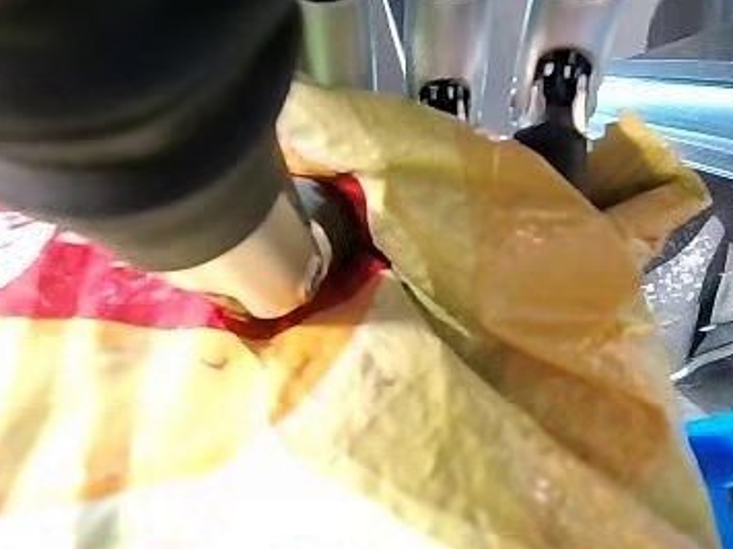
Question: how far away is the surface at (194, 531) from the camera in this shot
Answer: 0.088m.

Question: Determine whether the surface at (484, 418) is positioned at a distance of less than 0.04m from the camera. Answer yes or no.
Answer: No.

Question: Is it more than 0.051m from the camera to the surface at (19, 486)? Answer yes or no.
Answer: Yes.

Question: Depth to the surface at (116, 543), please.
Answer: 0.088m.

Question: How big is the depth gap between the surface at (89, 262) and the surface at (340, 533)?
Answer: 0.020m.

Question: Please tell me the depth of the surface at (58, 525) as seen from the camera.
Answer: 0.089m.

